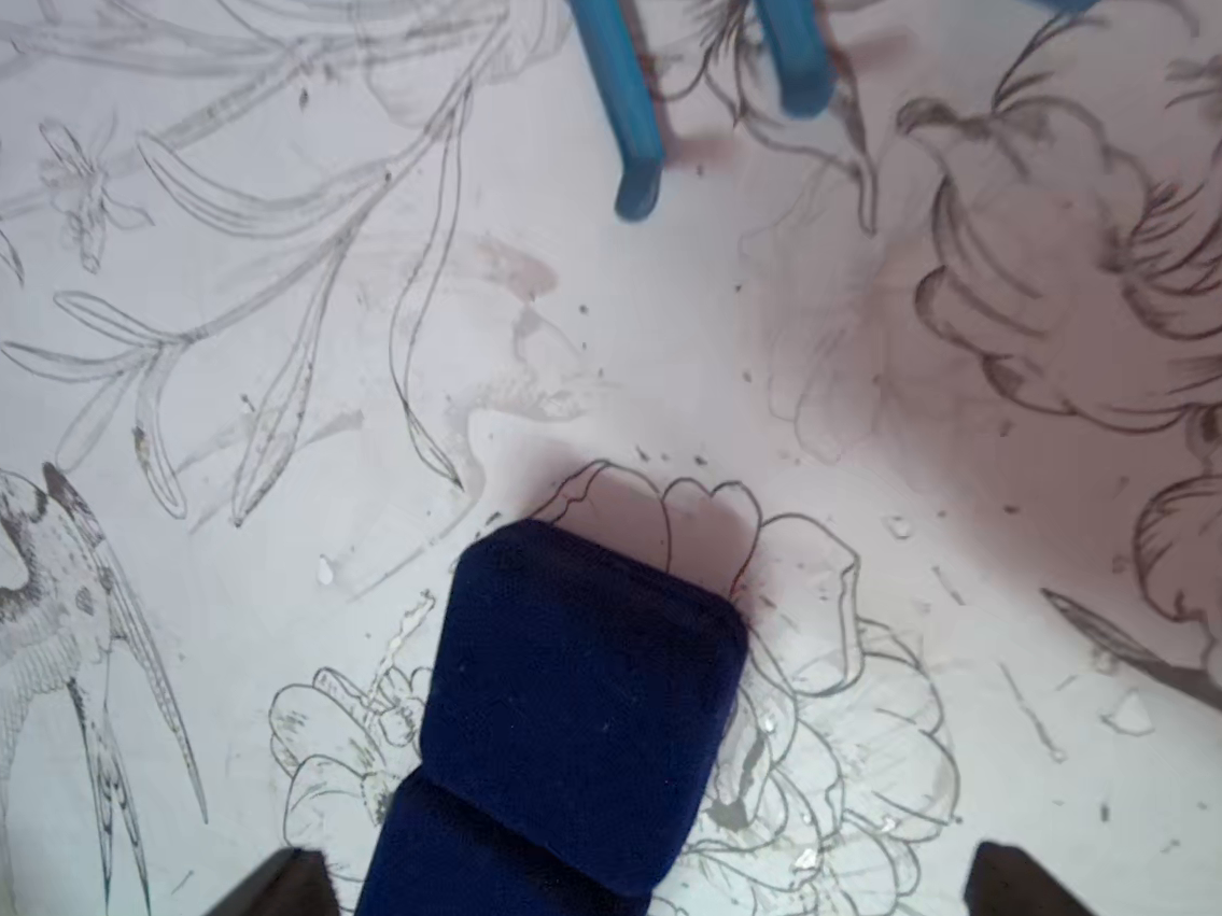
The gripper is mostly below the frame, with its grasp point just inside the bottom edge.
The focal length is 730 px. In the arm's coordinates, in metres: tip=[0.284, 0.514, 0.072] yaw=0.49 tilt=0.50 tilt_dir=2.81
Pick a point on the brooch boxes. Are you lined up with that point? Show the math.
Brooch boxes: pixel (581, 709)
Going straight down, the gripper lands at: (726, 757)
Error right in the image ≈ -0.026 m
Error up in the image ≈ 0.007 m
Image right, in the arm's axes = (cos(yaw), sin(yaw)) = (cos(0.49), sin(0.49)) = (0.882, 0.471)
Image up, in the arm's axes = (-sin(yaw), cos(yaw)) = (-0.471, 0.882)
Move = error right · image right + error up · image up = -0.026 · (0.882, 0.471) + 0.007 · (-0.471, 0.882) = (-0.026, -0.006) m
Target = tip + move = (0.284, 0.514) + (-0.026, -0.006) = (0.258, 0.508) m
Distance to move = √((-0.026)² + (-0.006)²) = 0.027 m
Lined up (within 0.02 m)? 0.027 ≥ 0.02, so no
